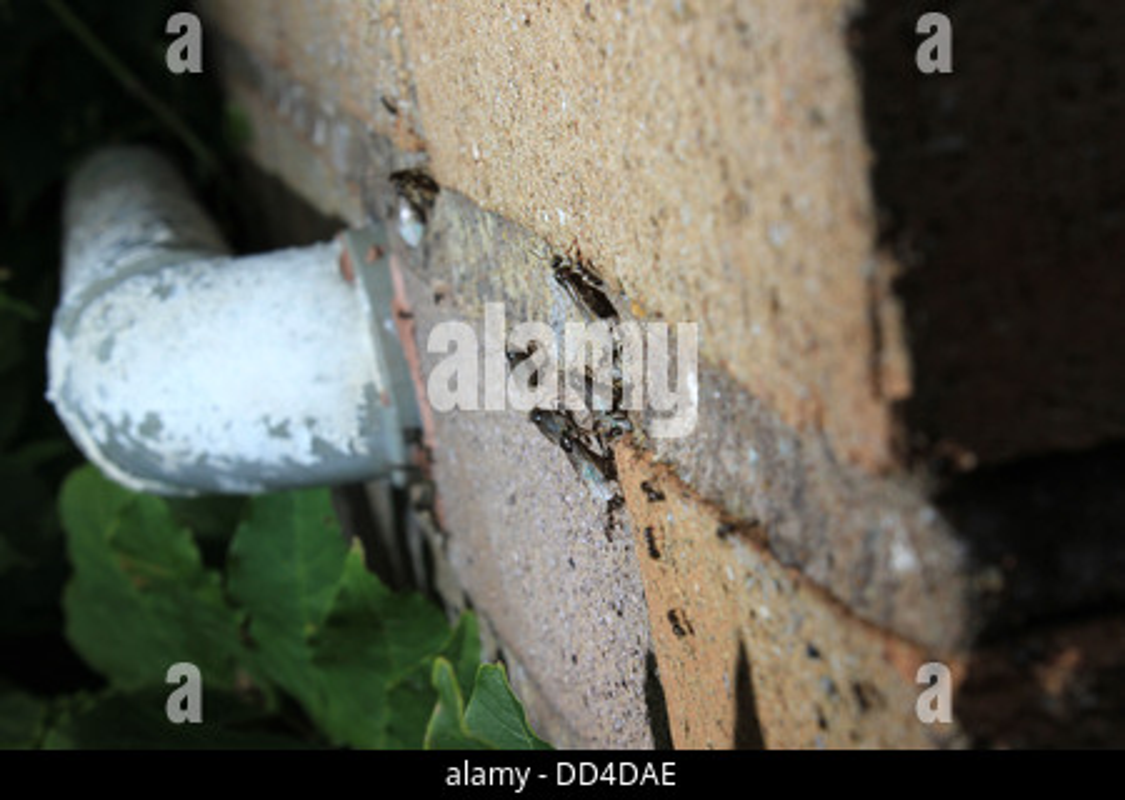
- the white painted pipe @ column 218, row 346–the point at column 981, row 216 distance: 11.6 centimeters.
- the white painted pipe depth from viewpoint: 22.0 centimeters.
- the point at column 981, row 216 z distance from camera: 13.1 centimeters.
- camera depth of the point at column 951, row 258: 13.1 centimeters.
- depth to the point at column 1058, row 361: 13.2 centimeters.
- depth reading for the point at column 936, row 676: 13.6 centimeters.
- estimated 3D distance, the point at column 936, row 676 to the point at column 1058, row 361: 2.6 centimeters.
